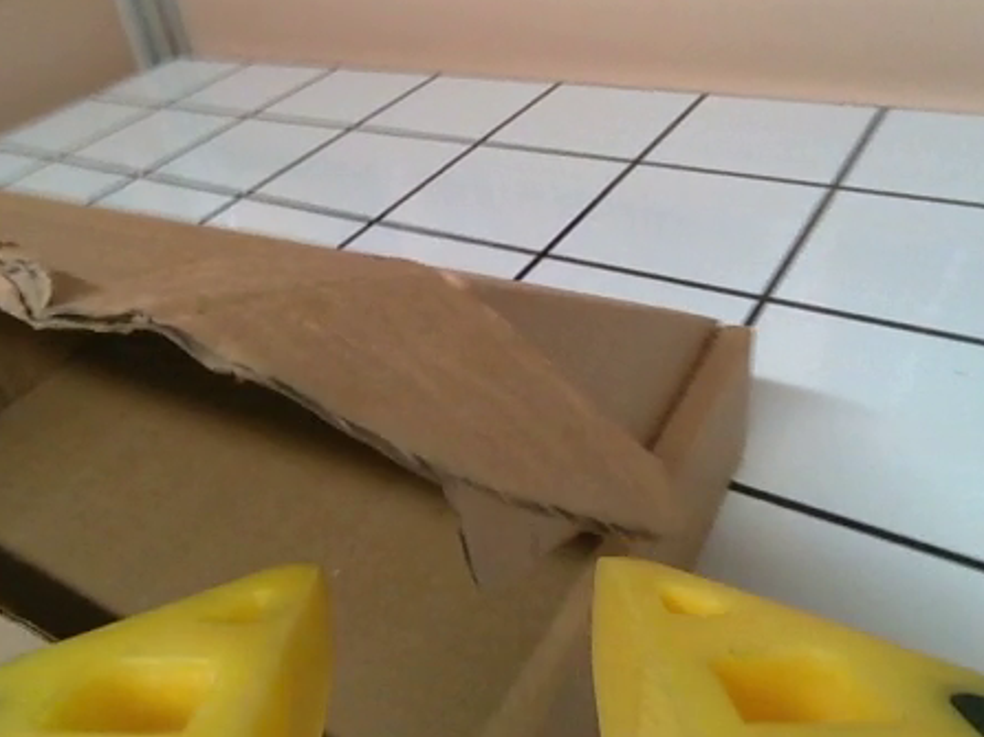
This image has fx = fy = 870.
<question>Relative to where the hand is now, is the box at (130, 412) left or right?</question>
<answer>left</answer>
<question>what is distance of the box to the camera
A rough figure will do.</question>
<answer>33cm</answer>
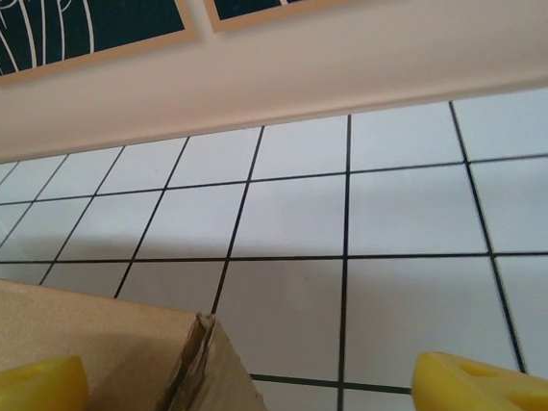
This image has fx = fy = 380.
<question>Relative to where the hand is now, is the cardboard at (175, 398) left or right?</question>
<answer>left</answer>
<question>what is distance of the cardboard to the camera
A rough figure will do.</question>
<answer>9cm</answer>
